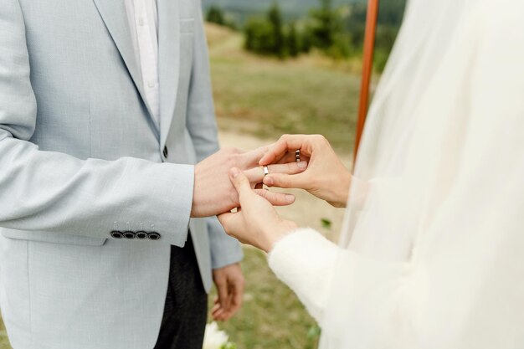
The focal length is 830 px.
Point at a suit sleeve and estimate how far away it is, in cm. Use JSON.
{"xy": [208, 137], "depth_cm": 144.5}
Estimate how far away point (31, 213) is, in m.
1.124
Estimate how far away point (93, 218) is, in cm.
114.3
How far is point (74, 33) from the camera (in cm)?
115.8
